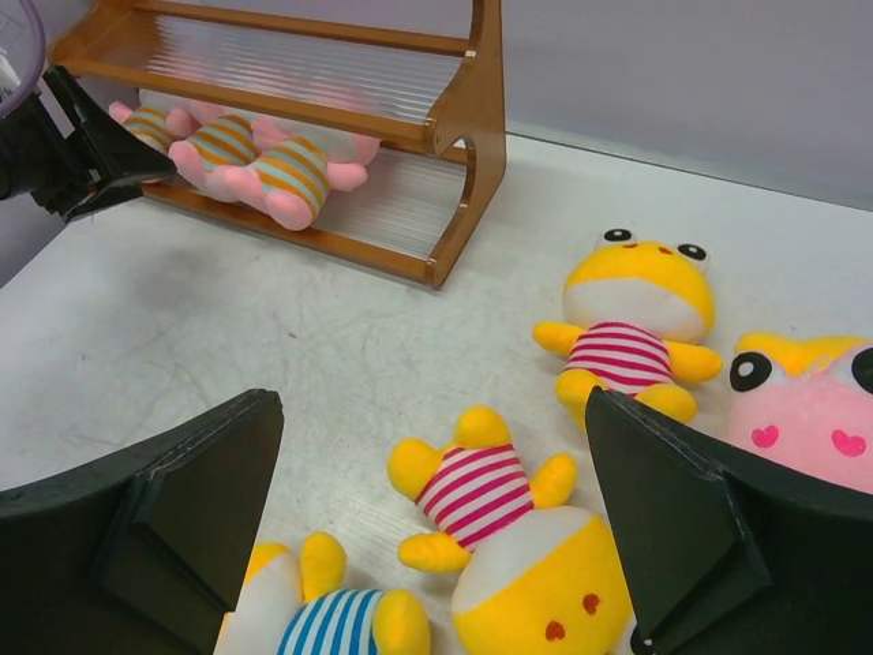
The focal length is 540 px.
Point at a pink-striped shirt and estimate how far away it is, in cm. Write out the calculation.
Position in the image: (478, 491)
Endpoints: (432, 520), (519, 460)
Apparent span = √((519 − 432)² + (520 − 460)²) = 106 px
Actual span ≈ 7.4 cm
Depth = focal length × actual span / apparent span = 540 × 7.4 / 106 = 37.7 cm
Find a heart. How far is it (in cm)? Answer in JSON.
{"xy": [853, 446], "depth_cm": 28.0}
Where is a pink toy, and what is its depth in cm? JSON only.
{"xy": [801, 410], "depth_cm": 29.9}
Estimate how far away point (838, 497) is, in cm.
7.4
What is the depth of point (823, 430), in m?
0.288
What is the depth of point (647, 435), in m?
0.109
